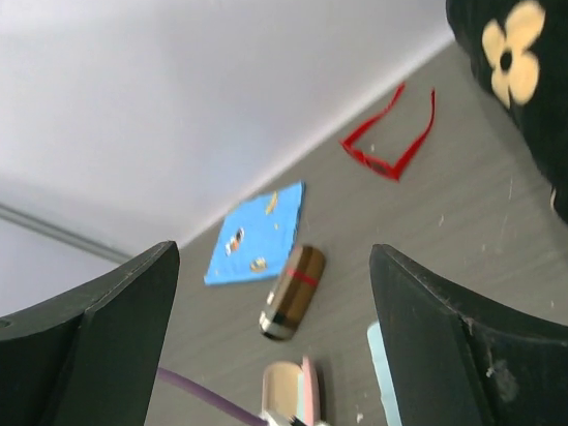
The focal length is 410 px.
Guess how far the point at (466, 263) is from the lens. 19.4in or so.
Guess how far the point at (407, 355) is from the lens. 4.3in or so.
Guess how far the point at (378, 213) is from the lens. 24.8in or so.
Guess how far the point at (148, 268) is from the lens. 4.7in or so.
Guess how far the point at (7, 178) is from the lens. 35.3in or so.
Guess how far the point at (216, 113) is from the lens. 31.3in or so.
